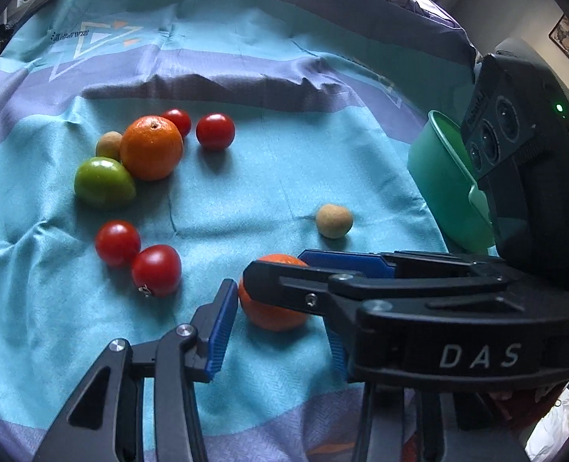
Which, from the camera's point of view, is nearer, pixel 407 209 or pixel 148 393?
pixel 148 393

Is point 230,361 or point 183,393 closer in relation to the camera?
point 183,393

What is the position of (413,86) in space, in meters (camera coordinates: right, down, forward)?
(0.363, -0.404, 0.496)

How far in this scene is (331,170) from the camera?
0.213 meters

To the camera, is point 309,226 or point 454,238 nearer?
point 309,226

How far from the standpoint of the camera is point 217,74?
179mm

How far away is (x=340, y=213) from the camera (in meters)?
0.163

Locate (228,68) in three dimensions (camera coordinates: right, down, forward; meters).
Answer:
(-0.070, -0.203, 0.237)

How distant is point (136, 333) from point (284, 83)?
249 mm

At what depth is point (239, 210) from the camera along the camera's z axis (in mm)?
160

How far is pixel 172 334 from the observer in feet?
0.232

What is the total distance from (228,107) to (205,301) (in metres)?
0.169

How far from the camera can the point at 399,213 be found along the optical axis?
0.642ft

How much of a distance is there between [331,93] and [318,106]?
3.1 cm

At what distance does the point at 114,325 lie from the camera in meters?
0.094

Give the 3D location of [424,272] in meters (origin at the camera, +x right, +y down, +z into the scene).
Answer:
(0.076, 0.023, 0.110)

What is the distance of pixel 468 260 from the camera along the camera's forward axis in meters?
0.095

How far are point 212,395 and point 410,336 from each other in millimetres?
104

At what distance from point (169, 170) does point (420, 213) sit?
0.668 feet

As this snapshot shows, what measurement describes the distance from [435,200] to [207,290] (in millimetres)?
242

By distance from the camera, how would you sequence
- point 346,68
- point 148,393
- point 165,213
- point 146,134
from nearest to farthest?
point 148,393 < point 146,134 < point 165,213 < point 346,68

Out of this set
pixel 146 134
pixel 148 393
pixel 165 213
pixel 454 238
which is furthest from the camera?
pixel 454 238

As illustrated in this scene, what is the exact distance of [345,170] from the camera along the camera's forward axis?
0.716 ft
